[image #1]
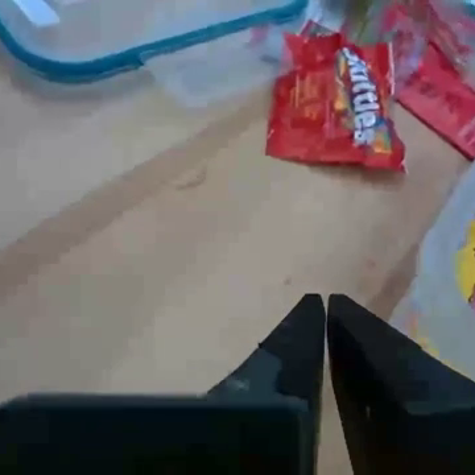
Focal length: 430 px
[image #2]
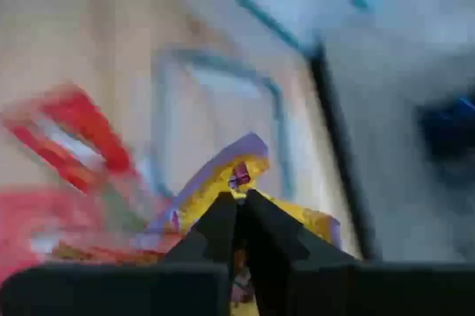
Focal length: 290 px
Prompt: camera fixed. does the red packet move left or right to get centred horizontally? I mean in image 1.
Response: left

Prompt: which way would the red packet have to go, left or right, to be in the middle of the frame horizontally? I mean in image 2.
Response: right

